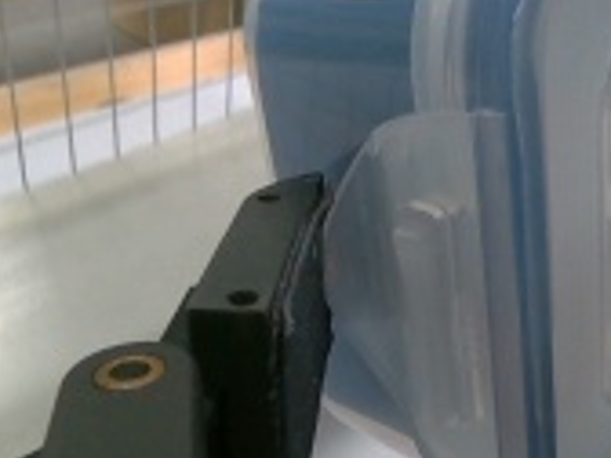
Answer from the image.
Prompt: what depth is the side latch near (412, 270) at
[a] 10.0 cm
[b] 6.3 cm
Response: a

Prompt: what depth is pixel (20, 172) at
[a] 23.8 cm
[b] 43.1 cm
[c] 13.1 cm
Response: b

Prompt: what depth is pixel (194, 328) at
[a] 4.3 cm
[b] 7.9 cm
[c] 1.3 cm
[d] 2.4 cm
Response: b

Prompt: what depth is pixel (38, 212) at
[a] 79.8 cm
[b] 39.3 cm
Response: b

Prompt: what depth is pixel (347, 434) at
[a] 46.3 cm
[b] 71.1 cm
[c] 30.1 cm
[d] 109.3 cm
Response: c

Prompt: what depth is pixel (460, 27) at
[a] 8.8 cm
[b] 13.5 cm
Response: a

